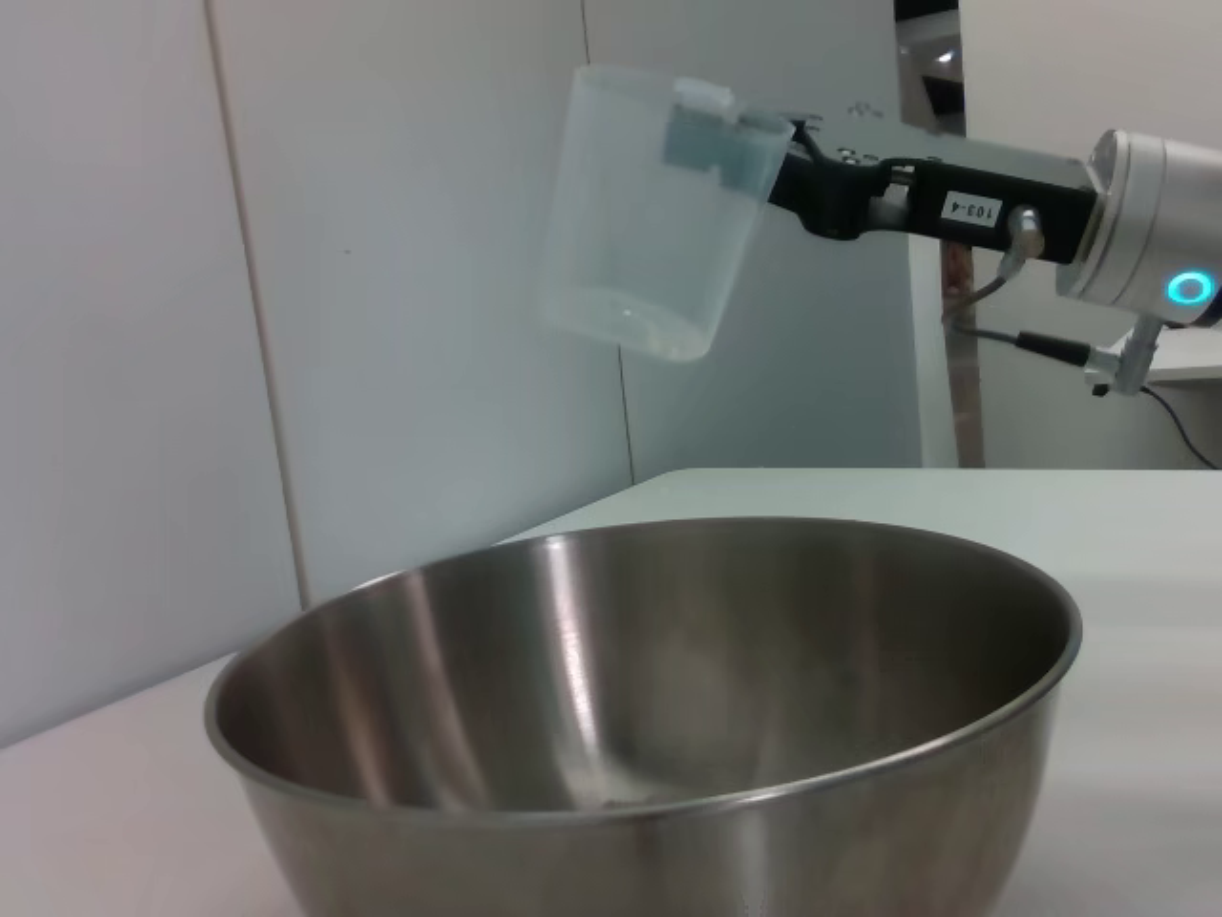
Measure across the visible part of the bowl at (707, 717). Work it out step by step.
True size ≈ 19.1 cm
Opposite edges: (207, 718), (1051, 718)
Size in pixels = 1051 − 207 = 844 px
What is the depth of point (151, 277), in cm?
60.5
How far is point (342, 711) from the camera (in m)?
0.343
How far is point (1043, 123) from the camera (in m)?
2.572
